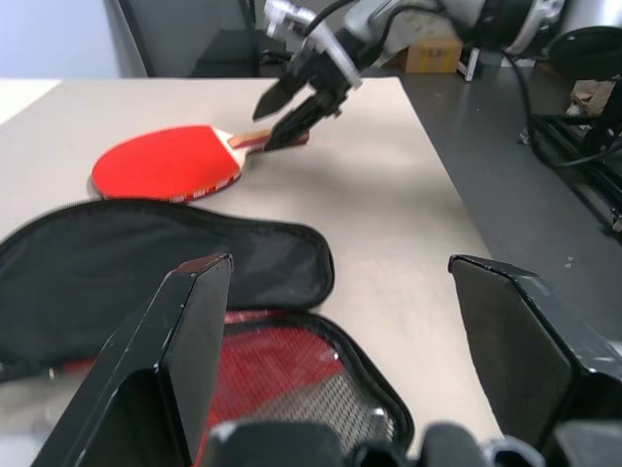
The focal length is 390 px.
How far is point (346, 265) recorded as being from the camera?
31.8cm

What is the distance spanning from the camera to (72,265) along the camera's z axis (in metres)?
0.310

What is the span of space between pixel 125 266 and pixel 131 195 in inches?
3.96

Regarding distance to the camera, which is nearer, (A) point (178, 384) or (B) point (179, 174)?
(A) point (178, 384)

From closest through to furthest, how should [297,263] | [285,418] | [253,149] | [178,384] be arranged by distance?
[178,384], [285,418], [297,263], [253,149]

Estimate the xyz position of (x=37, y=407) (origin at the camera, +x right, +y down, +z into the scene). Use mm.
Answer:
(-161, 102, 226)

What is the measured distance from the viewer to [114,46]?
3.623 ft

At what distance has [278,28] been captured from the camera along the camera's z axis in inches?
13.23

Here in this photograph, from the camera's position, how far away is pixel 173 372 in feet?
0.200

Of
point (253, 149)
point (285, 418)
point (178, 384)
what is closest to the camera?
point (178, 384)

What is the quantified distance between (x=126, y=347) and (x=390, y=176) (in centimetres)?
38.7

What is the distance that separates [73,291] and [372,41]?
326mm

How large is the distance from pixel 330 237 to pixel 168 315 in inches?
11.04

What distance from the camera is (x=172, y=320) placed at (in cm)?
6.6

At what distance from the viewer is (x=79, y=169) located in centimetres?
43.8

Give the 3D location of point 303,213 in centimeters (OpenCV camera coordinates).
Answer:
(-0.8, -1.9, 37.3)

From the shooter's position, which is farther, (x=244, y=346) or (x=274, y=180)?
(x=274, y=180)

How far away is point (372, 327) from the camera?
0.270 meters

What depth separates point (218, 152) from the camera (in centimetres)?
44.9

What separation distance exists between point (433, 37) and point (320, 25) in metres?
0.102

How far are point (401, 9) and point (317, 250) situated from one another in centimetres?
22.0

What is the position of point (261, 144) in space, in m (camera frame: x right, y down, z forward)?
(-0.057, -0.102, 0.451)

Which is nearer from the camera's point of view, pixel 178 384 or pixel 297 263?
pixel 178 384
